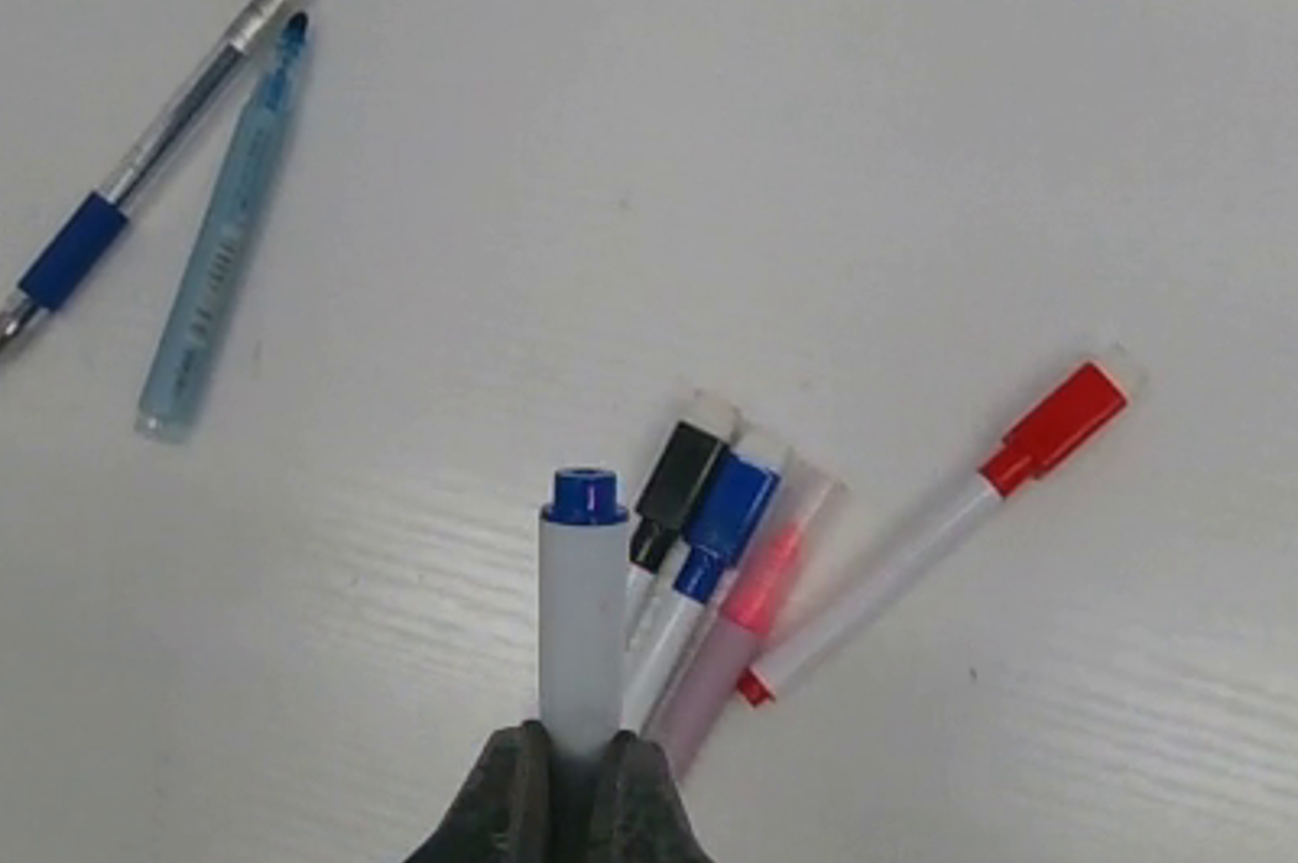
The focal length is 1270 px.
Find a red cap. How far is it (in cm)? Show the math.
Location: (1059, 426)
Opposite edges: (993, 482), (1110, 379)
Size in the image = √((1110 - 993)² + (482 - 379)²) = 156 px
Actual size ≈ 3.3 cm
Depth = focal length × actual size / size in the image = 1270 × 3.3 / 156 = 26.9 cm
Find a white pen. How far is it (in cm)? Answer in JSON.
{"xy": [575, 618], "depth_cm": 13.6}
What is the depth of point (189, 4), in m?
0.302
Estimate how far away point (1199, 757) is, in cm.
27.6
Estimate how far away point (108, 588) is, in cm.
29.7
